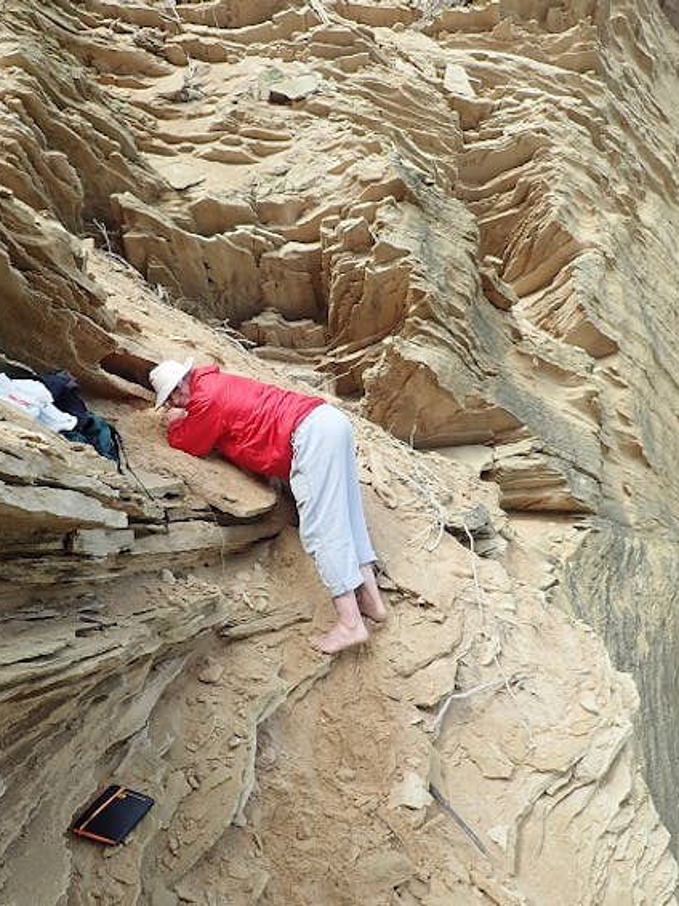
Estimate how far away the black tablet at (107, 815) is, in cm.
204.9
